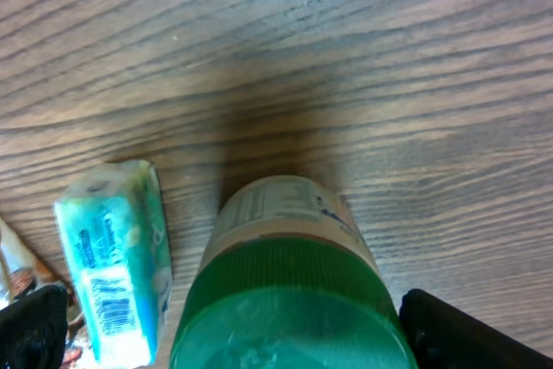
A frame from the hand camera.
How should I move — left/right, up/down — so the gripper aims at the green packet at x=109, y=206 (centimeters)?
left by 4.5 / up by 1.7

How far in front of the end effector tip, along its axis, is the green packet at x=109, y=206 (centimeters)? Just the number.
2.7

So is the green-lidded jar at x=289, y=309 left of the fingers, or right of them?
right

